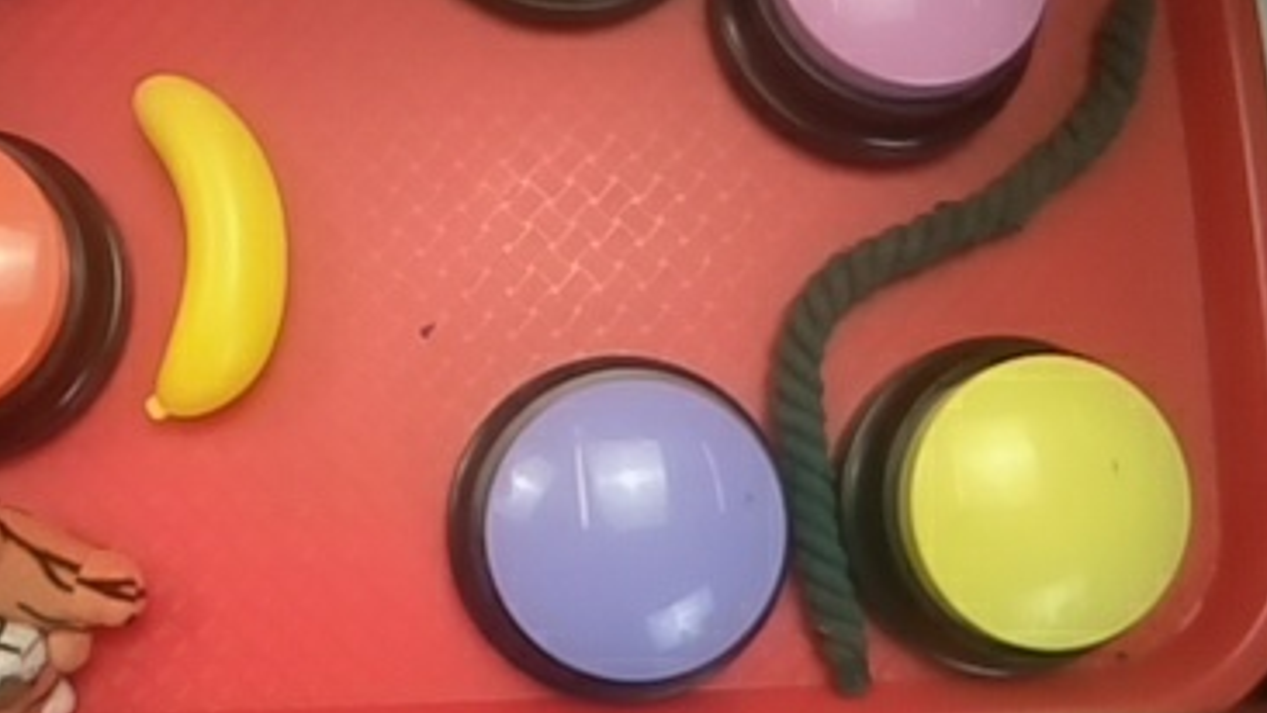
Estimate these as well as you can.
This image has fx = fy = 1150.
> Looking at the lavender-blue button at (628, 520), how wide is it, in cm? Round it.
8
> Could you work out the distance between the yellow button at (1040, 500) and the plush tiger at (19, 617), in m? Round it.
0.25
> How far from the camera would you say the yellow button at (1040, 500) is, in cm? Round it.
27
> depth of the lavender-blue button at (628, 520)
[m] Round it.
0.27
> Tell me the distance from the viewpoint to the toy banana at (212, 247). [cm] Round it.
28
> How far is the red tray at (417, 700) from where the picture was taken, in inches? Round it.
12
